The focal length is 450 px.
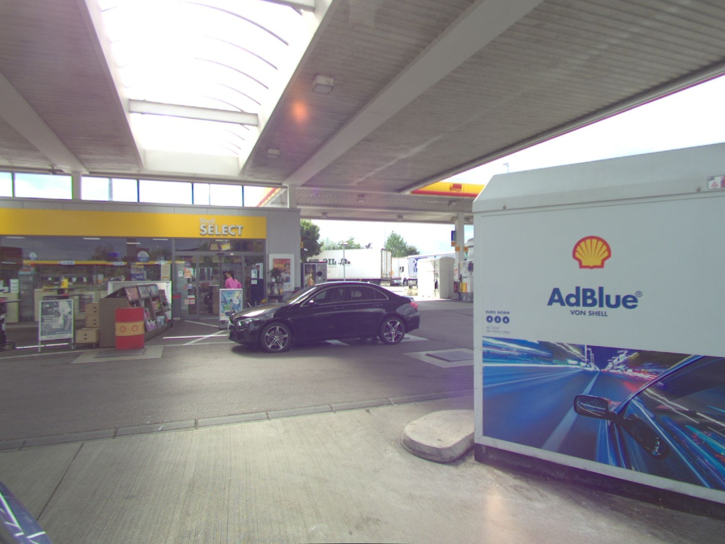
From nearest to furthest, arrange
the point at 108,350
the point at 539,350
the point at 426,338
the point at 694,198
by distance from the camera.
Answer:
1. the point at 694,198
2. the point at 539,350
3. the point at 108,350
4. the point at 426,338

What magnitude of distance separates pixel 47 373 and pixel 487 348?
8192mm

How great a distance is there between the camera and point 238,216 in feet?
54.2

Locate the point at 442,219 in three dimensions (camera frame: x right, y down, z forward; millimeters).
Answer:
(5286, -3355, 29620)

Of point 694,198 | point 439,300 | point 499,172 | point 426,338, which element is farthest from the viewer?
point 439,300

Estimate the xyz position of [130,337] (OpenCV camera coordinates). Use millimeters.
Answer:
(-5022, 1392, 9767)

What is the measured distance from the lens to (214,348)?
10.3 meters

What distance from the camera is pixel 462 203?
23.0m

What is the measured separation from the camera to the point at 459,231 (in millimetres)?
26052

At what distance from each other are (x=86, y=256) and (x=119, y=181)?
10829 mm

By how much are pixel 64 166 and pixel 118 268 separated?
930 centimetres

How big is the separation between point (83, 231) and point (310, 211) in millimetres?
12054

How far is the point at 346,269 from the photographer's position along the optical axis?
45262 mm

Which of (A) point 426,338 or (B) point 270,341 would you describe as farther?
(A) point 426,338

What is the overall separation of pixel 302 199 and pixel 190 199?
19.4 ft

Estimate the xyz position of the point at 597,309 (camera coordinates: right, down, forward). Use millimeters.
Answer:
(1641, 252, 3170)

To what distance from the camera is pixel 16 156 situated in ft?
42.6

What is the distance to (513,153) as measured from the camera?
3446mm

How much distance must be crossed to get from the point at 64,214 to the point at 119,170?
217 centimetres

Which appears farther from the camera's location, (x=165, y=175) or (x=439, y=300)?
(x=439, y=300)

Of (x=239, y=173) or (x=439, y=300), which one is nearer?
(x=239, y=173)

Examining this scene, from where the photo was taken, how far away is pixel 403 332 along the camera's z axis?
10571 millimetres

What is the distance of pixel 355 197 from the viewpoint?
2106 centimetres
